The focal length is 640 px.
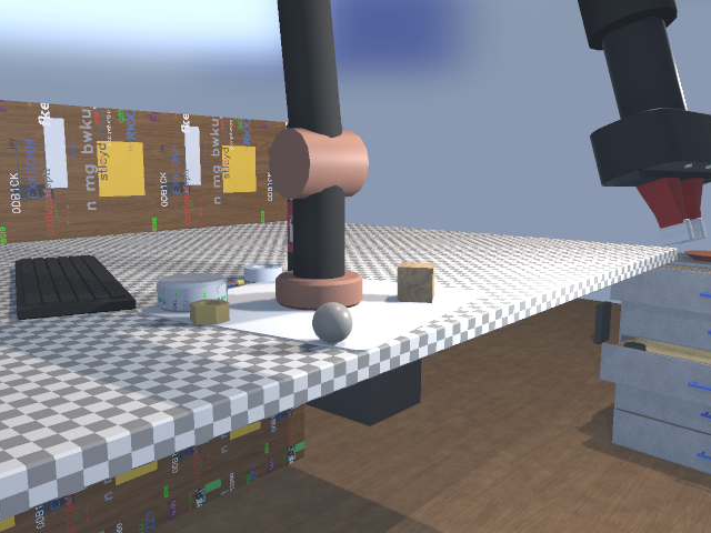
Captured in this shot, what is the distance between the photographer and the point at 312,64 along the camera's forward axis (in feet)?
2.465

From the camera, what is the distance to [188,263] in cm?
115.2

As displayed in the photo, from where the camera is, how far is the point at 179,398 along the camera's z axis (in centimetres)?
47.6

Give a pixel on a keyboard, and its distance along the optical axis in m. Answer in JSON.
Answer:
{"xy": [67, 288], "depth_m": 0.820}

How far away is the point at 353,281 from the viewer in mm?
779

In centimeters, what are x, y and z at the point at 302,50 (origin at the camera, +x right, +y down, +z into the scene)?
(-6.2, -25.5, 75.1)

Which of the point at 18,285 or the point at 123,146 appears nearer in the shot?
the point at 18,285

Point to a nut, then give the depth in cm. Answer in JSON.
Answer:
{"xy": [209, 311], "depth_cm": 68.9}

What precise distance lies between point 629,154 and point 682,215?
0.214ft

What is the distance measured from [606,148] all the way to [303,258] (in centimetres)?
41.1

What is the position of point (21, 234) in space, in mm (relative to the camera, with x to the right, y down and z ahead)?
(-781, -74, 1474)

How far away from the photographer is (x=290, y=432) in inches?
88.09

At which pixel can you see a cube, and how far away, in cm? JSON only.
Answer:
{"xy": [416, 282], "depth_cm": 81.1}

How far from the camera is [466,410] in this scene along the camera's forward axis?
2.767m

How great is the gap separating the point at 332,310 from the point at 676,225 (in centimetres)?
29.9

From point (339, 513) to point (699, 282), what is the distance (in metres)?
1.350

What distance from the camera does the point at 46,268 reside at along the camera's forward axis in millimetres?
984

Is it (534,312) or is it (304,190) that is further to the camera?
(534,312)

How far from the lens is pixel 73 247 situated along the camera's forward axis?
1390 millimetres

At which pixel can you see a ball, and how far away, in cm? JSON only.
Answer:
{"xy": [332, 322], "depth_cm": 60.1}
